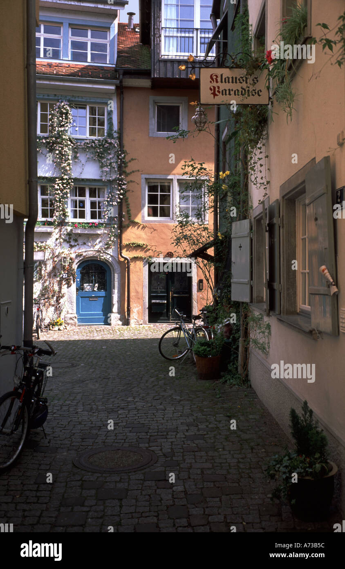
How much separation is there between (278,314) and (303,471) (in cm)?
264

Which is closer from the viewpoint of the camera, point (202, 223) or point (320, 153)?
point (320, 153)

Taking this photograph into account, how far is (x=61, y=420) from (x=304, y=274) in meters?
3.53

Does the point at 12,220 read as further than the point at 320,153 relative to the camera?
Yes

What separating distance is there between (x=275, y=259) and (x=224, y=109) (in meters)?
7.13

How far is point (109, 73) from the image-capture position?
18.4m

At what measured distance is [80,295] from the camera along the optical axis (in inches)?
725

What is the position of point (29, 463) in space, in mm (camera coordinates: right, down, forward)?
(-1396, 1747, 5027)

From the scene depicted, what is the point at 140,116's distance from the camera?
1848 centimetres

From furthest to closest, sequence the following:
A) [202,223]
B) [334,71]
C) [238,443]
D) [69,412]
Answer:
[202,223]
[69,412]
[238,443]
[334,71]

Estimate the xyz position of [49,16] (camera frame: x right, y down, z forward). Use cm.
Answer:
(-439, -954, 1833)

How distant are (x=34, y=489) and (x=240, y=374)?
4863mm

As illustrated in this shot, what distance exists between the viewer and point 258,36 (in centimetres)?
798

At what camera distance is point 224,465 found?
494 cm

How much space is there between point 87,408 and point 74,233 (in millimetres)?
11592

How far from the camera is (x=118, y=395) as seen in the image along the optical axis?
8.05 metres

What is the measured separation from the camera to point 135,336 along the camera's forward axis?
1569 cm

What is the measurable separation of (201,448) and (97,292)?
13464 millimetres

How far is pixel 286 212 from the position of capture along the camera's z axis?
5.86m

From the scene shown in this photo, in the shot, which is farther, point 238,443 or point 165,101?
point 165,101

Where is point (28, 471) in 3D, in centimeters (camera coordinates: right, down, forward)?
(-134, 174, 480)

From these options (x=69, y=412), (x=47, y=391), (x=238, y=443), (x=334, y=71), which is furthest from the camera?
(x=47, y=391)

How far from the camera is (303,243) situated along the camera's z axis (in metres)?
5.67
